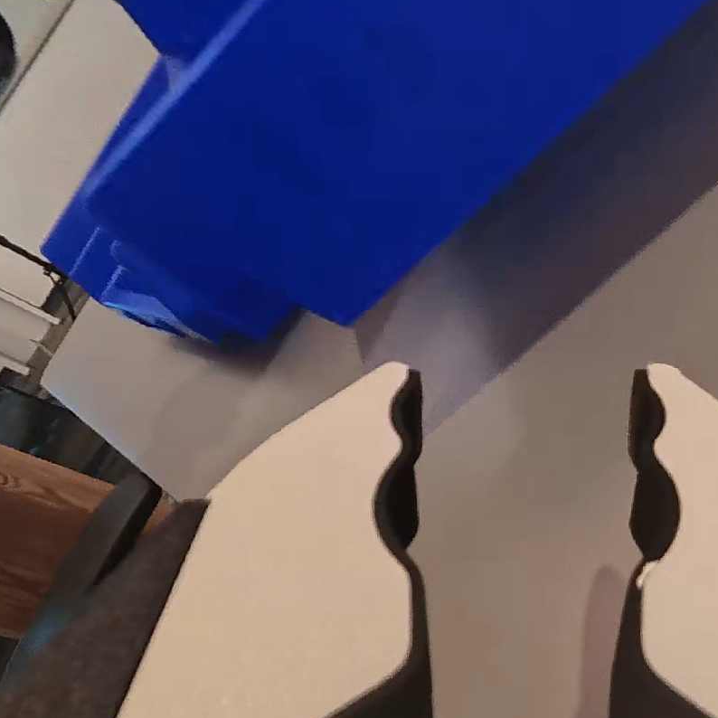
Tell me whether pixel [9, 522] is closer to the camera than pixel [472, 357]. Write 1 for yes and 0 for no.
Answer: 0
Need depth of pixel [107, 370] from the camera.
Answer: It's 73.1 cm away.
How far into the scene is pixel [342, 562], counting from the camera?
Answer: I'd estimate 8.4 cm.
how far is it pixel [107, 370] to pixel [9, 522]
Answer: Looks like 31.1 cm.
